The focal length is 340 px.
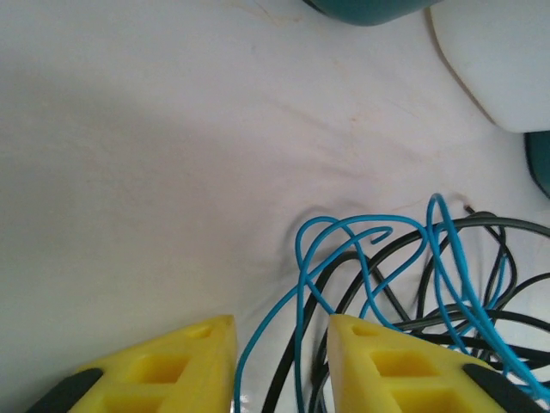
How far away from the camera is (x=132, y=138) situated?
0.080 m

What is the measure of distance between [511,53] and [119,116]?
17.2 centimetres

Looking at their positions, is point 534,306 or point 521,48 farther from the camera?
point 534,306

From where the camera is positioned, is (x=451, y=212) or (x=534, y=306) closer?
(x=451, y=212)

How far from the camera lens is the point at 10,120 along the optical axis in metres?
0.066

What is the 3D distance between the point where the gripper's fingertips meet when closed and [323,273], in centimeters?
3.0

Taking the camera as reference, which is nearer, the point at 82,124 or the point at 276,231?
the point at 82,124

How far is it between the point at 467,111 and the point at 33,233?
221mm

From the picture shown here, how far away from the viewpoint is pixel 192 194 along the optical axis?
0.295 feet

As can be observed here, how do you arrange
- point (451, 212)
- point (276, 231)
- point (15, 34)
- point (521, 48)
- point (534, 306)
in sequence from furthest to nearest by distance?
point (534, 306) → point (451, 212) → point (521, 48) → point (276, 231) → point (15, 34)

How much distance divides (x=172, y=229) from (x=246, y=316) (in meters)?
0.035

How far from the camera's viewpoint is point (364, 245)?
136 millimetres

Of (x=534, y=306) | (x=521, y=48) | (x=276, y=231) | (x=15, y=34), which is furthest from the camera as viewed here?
(x=534, y=306)

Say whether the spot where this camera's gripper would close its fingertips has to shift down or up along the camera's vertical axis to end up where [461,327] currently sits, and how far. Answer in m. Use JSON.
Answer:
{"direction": "down", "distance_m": 0.025}

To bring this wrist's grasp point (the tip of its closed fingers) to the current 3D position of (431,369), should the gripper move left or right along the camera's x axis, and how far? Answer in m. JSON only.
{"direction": "right", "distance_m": 0.029}

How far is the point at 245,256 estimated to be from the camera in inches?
3.95

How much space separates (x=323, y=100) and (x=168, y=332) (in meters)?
0.091

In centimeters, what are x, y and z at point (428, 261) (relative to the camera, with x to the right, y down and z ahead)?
(7.6, 2.8, 16.8)

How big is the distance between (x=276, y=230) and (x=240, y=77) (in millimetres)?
47

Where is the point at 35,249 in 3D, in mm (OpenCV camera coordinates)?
(-49, 9, 68)

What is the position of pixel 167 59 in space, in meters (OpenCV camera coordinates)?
(-0.028, -0.037, 0.086)

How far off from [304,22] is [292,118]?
3.5cm

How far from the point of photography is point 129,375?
65 millimetres

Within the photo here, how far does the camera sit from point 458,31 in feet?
0.525

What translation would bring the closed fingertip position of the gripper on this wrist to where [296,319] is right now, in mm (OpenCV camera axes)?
(5, 3, 19)

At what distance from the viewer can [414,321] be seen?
13.9 cm

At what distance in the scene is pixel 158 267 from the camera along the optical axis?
8.4cm
